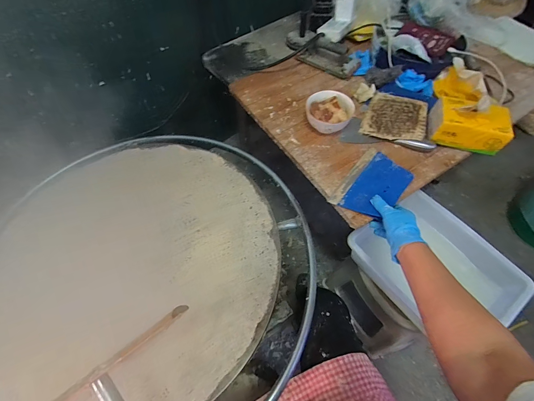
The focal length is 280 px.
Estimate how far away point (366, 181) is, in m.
0.64
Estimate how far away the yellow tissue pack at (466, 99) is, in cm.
70.2
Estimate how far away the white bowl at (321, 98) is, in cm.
72.4
